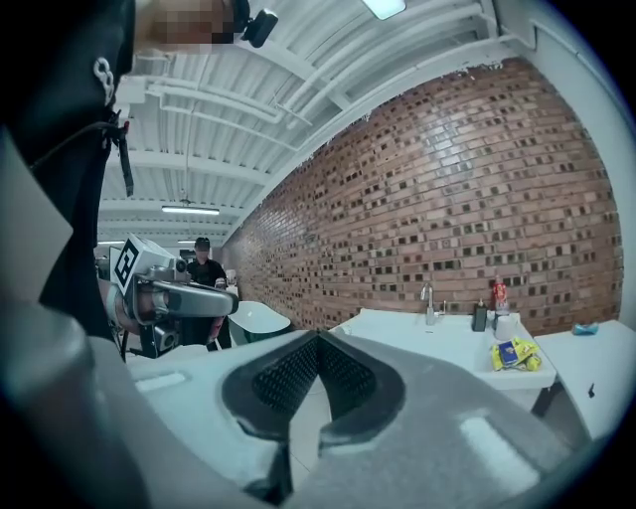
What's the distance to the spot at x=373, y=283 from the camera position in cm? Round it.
about 106 cm

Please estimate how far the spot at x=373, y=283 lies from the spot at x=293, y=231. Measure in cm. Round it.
about 116 cm

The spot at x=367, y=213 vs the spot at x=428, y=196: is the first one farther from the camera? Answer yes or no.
yes

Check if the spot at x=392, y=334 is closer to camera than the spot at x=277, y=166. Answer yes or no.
yes

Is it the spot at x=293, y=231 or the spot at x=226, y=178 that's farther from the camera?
the spot at x=226, y=178

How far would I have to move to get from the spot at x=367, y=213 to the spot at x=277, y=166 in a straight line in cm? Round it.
about 207 cm

